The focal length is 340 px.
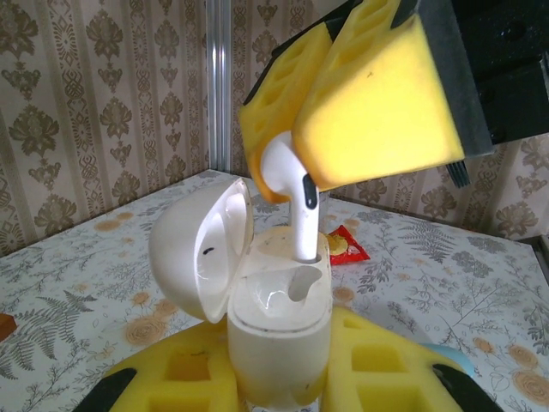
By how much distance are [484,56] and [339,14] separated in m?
0.051

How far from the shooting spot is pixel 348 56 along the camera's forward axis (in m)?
0.080

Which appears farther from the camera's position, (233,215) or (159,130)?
(159,130)

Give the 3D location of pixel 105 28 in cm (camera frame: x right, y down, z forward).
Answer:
(-28.2, -29.1, 54.2)

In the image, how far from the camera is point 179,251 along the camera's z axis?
0.060m

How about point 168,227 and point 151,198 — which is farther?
point 151,198

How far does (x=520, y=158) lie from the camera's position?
0.602 m

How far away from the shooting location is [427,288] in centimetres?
45.9

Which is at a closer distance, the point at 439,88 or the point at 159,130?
the point at 439,88

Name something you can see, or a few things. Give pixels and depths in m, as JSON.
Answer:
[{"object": "white charging case", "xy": [279, 318], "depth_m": 0.059}, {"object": "white earbud", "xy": [287, 176], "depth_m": 0.074}]

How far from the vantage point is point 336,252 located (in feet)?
1.632

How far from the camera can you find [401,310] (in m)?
0.416

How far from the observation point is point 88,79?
0.537 metres

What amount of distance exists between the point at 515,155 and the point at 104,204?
76.1cm

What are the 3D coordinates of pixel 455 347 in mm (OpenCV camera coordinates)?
(198, 156, 366)

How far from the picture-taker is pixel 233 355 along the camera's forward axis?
2.41 inches

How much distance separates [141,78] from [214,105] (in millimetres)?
219

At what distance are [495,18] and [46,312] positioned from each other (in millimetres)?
464
